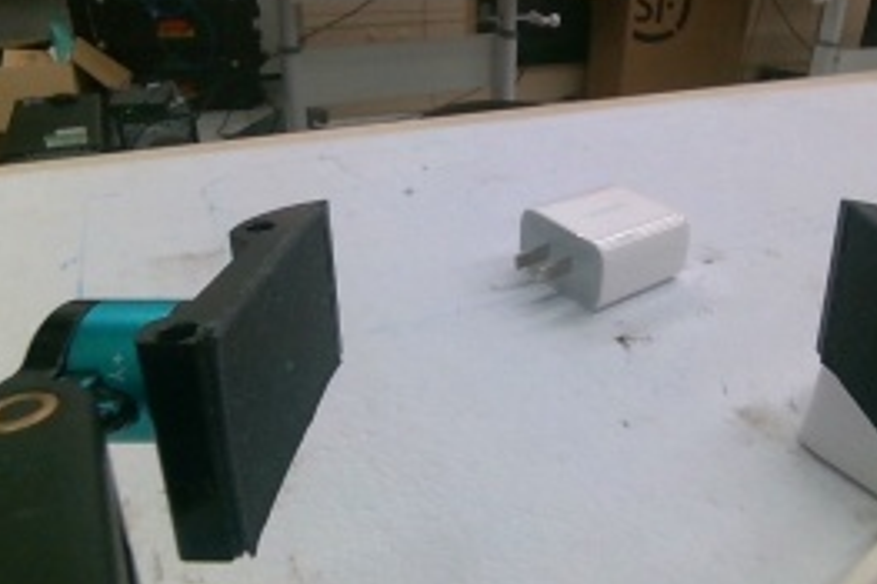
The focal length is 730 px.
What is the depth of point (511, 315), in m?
0.267
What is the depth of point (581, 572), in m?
0.169
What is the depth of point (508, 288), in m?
0.285
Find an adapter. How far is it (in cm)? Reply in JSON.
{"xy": [605, 245], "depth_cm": 25.8}
